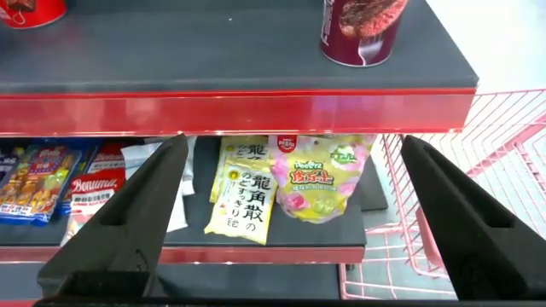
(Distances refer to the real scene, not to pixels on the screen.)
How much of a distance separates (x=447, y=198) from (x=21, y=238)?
0.813m

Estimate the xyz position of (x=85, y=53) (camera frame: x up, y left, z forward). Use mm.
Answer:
(102, 188, 286)

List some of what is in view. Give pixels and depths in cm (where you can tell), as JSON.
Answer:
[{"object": "pink wire cart", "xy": [503, 170]}, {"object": "green-pink bag", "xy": [320, 179], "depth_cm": 52.1}, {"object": "yellow bag", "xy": [247, 192], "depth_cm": 62.9}, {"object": "maroon can", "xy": [357, 30], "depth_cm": 22.4}]

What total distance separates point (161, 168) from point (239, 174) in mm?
556

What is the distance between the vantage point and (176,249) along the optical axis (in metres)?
0.597

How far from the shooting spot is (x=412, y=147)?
114mm

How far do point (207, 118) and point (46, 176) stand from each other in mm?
638

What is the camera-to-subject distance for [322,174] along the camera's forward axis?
1.672ft

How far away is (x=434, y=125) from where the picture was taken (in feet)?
0.836

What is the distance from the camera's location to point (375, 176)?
3.781ft

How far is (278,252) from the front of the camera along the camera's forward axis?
0.591 m

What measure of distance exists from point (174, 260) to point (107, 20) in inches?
19.06

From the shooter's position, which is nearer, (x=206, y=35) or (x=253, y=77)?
(x=253, y=77)

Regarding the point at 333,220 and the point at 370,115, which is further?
the point at 333,220

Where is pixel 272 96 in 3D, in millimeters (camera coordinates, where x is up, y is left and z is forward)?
(49, -1, 242)

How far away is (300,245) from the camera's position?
1.920ft

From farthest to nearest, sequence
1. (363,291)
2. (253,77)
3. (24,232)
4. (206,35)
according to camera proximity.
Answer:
(363,291) > (24,232) > (206,35) > (253,77)

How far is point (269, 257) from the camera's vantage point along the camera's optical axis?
0.601m
